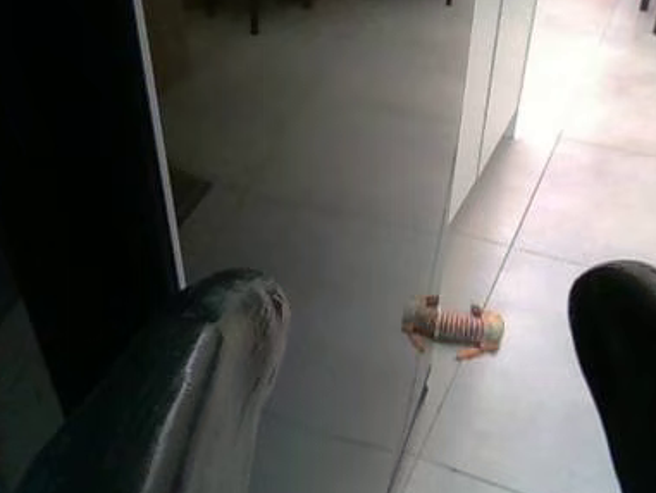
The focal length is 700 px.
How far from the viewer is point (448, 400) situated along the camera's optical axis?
3.510 ft

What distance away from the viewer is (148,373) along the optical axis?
0.072m

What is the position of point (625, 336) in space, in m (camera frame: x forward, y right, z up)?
(0.086, 0.038, -0.012)

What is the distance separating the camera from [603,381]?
0.307 ft

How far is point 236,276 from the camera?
99 mm

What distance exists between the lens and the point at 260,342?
0.300ft

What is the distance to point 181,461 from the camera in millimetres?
65

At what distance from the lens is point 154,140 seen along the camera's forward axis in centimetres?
16.2

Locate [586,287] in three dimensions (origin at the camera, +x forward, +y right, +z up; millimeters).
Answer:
(101, 39, -6)

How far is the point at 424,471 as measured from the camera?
980mm

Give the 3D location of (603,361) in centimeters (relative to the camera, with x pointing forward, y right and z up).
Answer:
(9.3, 3.8, -1.6)

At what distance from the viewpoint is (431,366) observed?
3.673 feet
